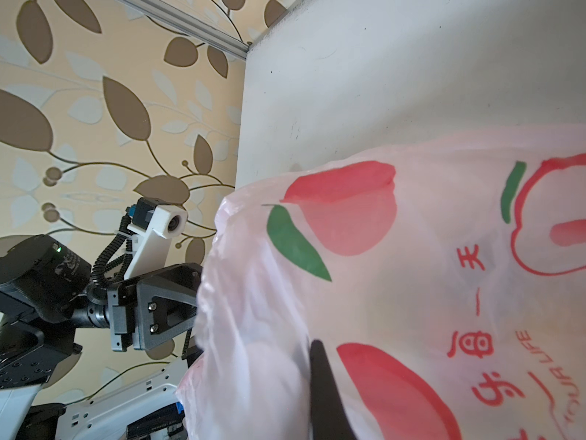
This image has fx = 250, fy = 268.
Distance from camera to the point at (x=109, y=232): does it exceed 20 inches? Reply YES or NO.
YES
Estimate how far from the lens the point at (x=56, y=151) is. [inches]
24.1 inches
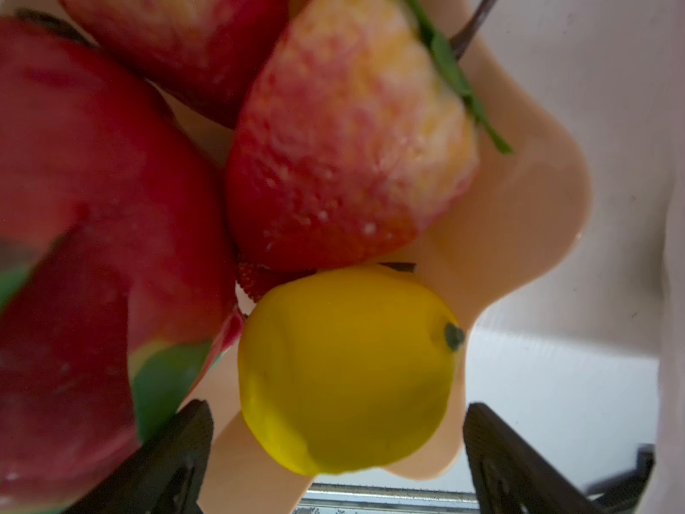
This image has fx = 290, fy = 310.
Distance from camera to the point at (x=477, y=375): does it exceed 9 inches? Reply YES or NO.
NO
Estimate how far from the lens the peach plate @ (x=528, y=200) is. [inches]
3.0 inches
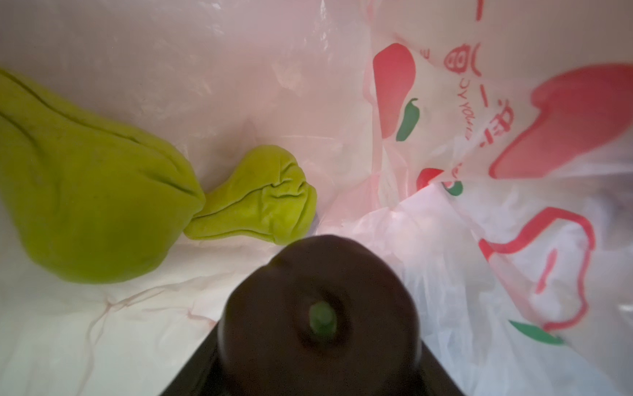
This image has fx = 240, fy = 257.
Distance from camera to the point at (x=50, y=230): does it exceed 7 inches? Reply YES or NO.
NO
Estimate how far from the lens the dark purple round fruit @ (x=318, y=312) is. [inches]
2.5 inches
